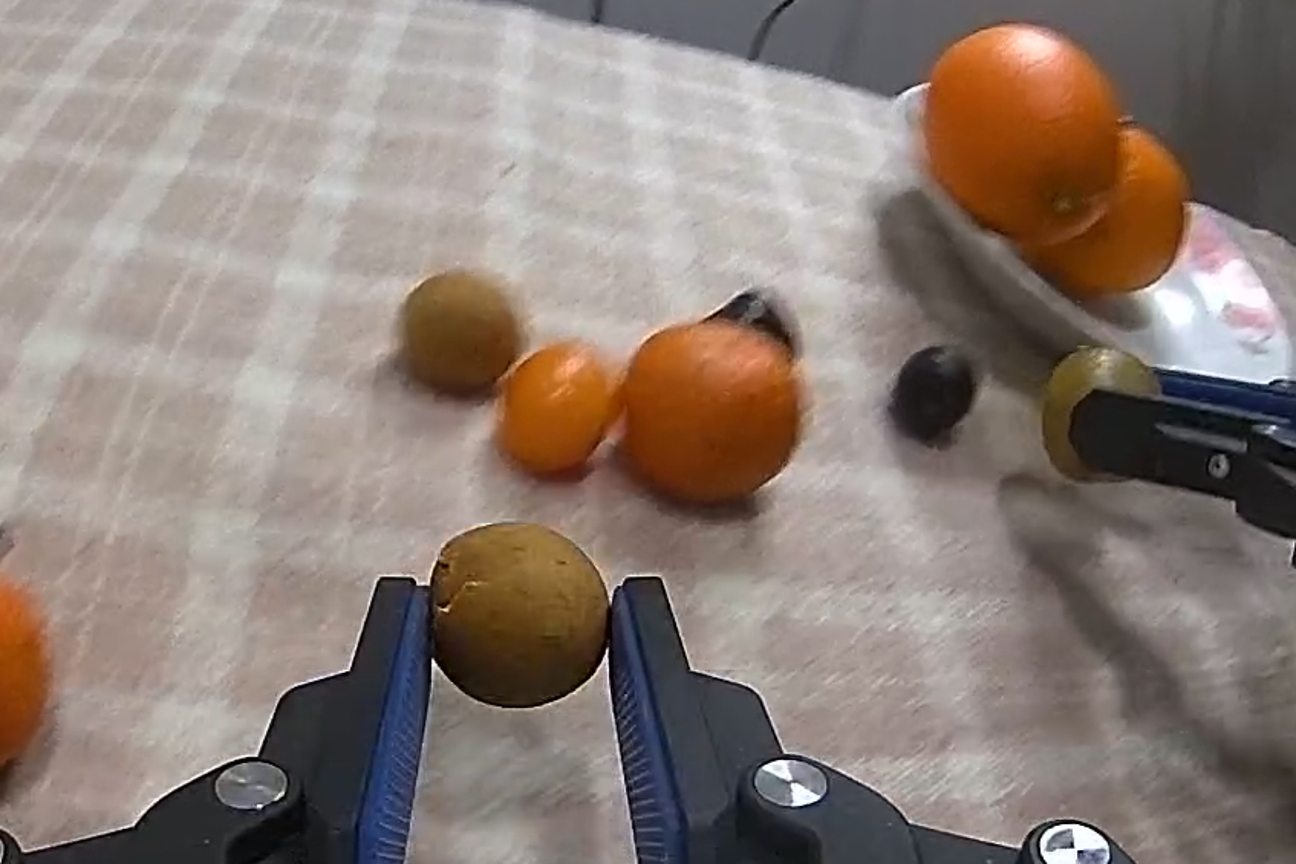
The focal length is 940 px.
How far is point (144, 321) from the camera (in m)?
0.200
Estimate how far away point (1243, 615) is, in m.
0.205
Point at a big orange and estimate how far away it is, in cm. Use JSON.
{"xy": [1018, 124], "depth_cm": 23.0}
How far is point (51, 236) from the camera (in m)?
0.213
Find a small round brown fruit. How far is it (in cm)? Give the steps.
Pixel: (517, 594)
Edge pixels: (518, 523), (518, 707)
Size in pixels = 707 - 523 = 184 px
Real size: about 2.4 cm
Distance = focal length * real size / size in pixels = 940 * 2.4 / 184 = 12.3 cm
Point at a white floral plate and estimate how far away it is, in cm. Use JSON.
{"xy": [1206, 318], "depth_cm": 29.5}
